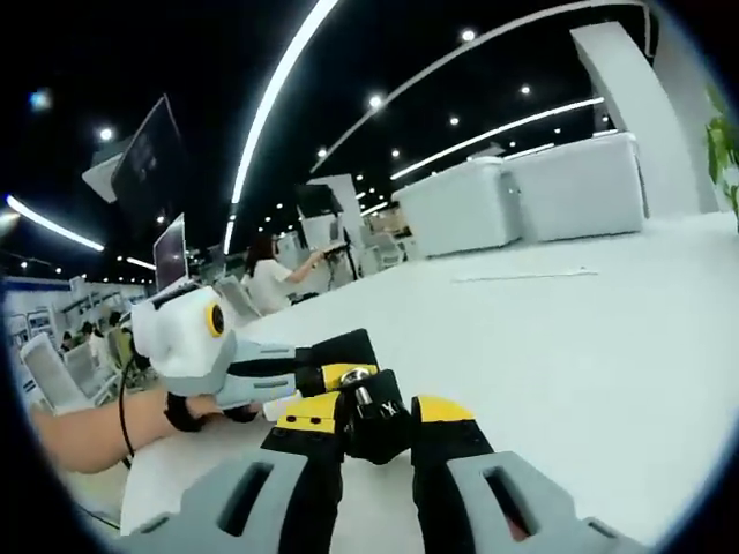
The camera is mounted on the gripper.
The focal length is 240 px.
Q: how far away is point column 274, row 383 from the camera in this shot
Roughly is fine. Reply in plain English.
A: Point column 274, row 383 has a depth from the camera of 16 centimetres.
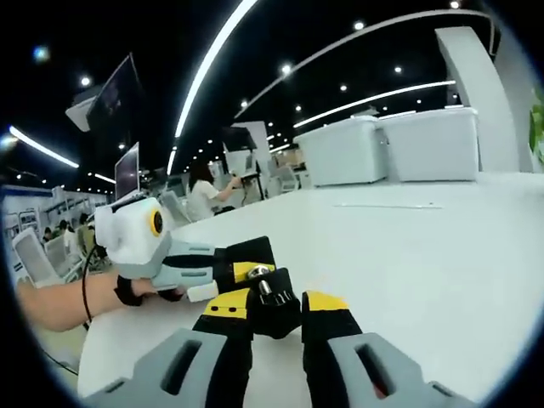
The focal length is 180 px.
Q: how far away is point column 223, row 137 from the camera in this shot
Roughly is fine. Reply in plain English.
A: Point column 223, row 137 has a depth from the camera of 193 centimetres.
